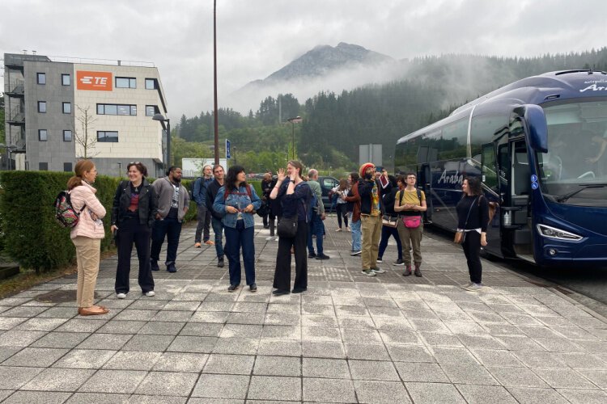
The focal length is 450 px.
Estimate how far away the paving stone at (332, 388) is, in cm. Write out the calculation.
Edges: (302, 389), (354, 390)
True size ≈ 39.6 cm
Size in the image = √((354 - 302)² + (390 - 389)²) = 52 px
Depth = focal length × true size / size in the image = 450 × 39.6 / 52 = 342.7 cm
